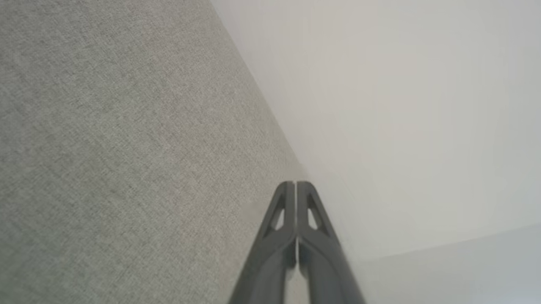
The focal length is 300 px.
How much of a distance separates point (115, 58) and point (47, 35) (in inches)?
1.57

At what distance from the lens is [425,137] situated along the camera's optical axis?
1.852 ft

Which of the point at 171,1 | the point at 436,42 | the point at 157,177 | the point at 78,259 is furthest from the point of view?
the point at 436,42

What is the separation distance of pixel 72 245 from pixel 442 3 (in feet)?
1.793

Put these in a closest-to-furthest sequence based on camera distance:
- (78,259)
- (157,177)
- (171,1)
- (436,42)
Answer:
(78,259), (157,177), (171,1), (436,42)

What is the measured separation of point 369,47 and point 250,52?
22.3cm

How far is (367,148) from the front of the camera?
619 mm

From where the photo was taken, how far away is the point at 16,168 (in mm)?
141

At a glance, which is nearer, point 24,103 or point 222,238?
point 24,103

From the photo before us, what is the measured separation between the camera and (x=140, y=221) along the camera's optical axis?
18.3 cm

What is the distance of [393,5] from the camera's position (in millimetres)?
476

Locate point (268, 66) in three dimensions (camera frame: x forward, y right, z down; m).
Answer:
(0.595, -0.001, -0.168)

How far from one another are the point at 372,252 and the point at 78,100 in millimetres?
770

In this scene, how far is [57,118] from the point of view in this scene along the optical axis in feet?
0.534

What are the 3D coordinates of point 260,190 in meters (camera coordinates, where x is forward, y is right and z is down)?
(0.312, -0.009, 0.039)

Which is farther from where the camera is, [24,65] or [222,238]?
[222,238]

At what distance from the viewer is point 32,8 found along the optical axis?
17.1cm

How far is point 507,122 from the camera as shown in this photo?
19.73 inches

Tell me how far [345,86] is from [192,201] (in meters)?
0.433

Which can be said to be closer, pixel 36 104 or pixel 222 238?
pixel 36 104

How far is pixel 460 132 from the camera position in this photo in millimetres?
537

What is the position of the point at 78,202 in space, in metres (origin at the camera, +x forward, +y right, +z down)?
(0.158, -0.096, 0.026)

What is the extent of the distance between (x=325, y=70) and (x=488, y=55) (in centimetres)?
27.6
